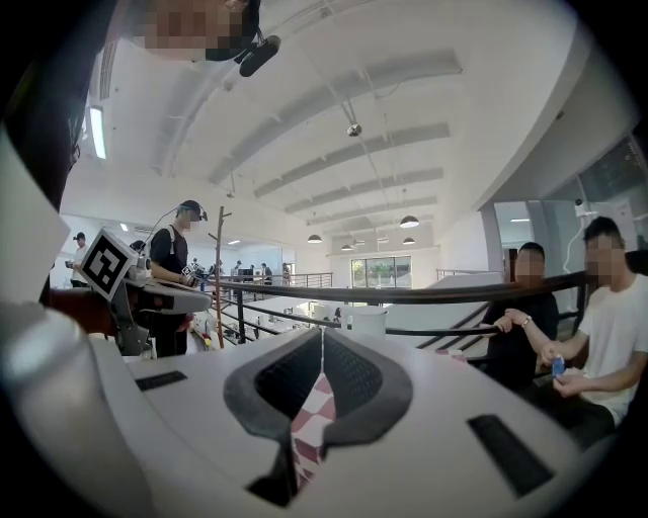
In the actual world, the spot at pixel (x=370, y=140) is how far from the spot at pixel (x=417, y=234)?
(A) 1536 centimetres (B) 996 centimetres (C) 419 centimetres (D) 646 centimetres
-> (C) 419 centimetres
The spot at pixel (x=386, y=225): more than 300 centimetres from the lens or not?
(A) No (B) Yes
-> (B) Yes
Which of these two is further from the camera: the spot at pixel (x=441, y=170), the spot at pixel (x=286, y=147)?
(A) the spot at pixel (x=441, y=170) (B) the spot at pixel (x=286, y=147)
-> (A) the spot at pixel (x=441, y=170)
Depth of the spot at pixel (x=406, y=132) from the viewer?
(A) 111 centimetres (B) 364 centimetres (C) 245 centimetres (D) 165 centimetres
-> (C) 245 centimetres
